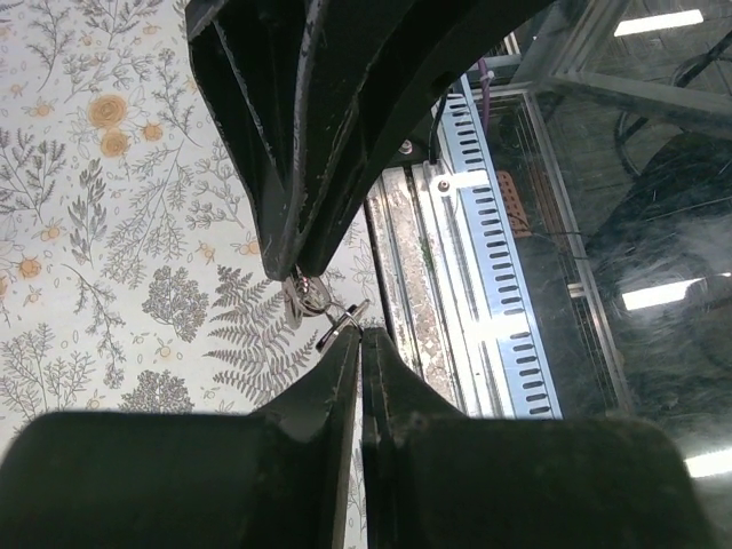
[INFO] the spot at <460, 268> behind the spot at <456, 26> (depth): 0.32m
[INFO] the spot at <461, 309> range from camera: 0.40m
[INFO] dist the spot at <460, 268> to the spot at <337, 184>: 0.30m
[INFO] the spot at <181, 97>-the spot at <337, 184> closer to camera: The spot at <337, 184>
[INFO] sensor-to-spot at <278, 410> distance: 0.08m
[INFO] the spot at <693, 408> depth (from camera): 0.38m
